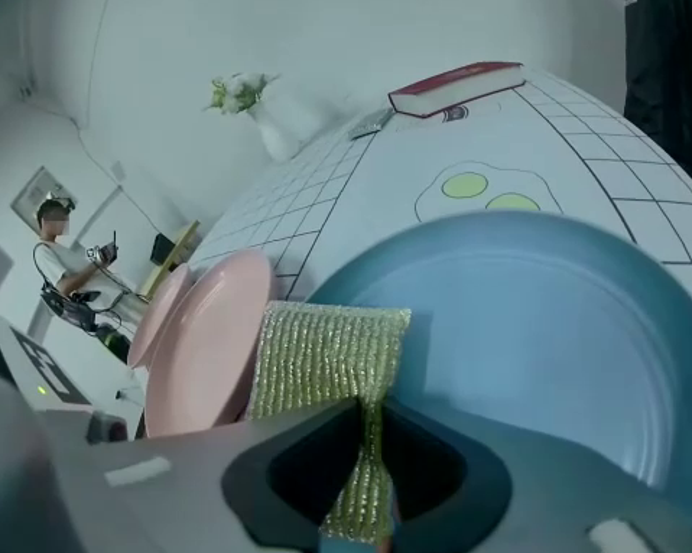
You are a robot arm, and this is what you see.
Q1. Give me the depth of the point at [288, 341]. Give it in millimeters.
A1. 132

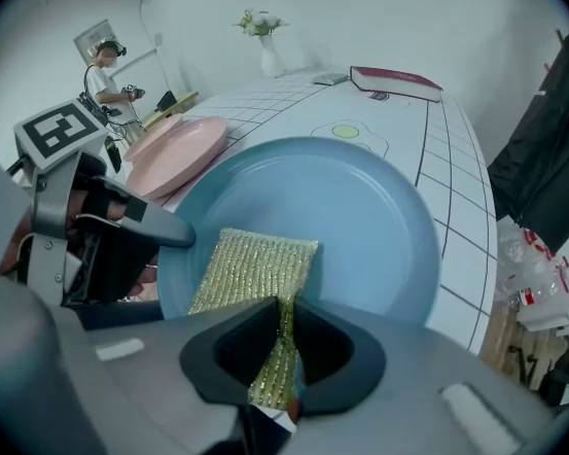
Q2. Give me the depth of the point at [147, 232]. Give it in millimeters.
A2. 104

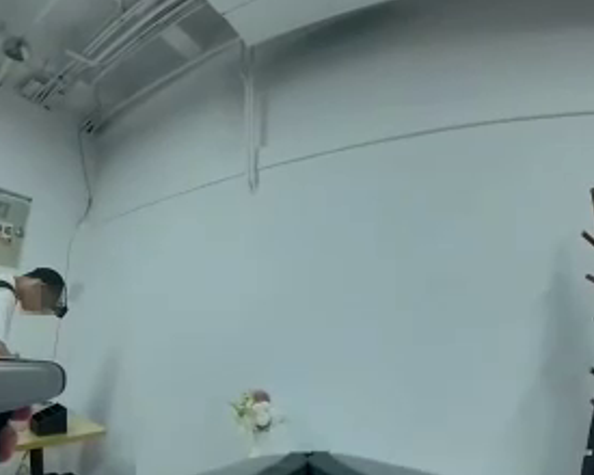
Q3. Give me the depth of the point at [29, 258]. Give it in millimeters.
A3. 2059

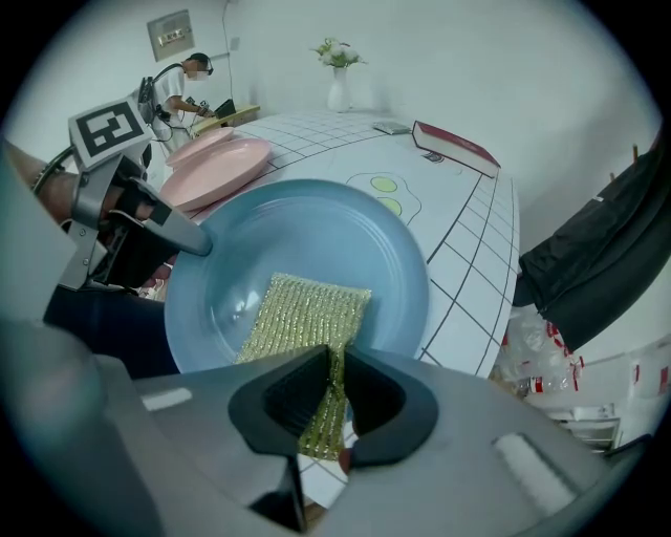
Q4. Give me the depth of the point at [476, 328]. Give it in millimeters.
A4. 136

